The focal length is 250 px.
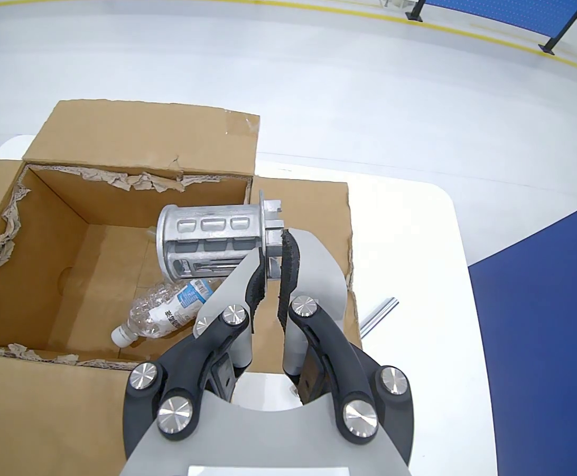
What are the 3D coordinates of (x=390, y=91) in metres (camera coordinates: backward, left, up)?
(-1.779, -0.711, 1.040)

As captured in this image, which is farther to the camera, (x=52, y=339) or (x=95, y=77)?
(x=95, y=77)

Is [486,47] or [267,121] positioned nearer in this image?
[267,121]

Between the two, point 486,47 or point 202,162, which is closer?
point 202,162

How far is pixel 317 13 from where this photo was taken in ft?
7.06

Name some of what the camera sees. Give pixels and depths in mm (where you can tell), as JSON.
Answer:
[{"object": "box", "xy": [112, 125], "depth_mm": 333}, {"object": "ribbed metal cylinder", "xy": [207, 242]}]

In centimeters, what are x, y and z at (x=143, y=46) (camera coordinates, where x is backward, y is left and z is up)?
(-170.5, 103.3, 136.2)

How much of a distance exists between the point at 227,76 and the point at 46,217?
166.0 centimetres

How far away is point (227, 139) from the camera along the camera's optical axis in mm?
346

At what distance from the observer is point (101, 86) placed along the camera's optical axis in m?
1.50

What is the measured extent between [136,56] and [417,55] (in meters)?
2.17

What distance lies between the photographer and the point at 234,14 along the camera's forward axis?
2.00 metres

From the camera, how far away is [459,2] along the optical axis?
84.06 inches

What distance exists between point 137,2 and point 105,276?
275.7 cm

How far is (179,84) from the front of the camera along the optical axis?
156.4cm

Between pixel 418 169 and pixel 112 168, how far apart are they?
1.54 metres

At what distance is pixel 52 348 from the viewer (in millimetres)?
352

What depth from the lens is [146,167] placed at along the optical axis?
31.3 cm
